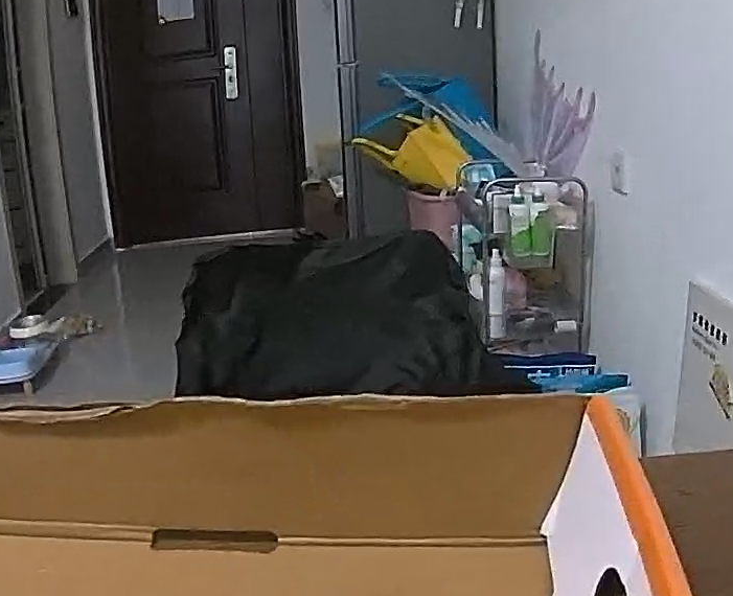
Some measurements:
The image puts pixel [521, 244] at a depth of 5.6 ft.
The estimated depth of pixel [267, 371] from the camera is 4.3 ft.
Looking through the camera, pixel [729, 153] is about 3.7 ft away.
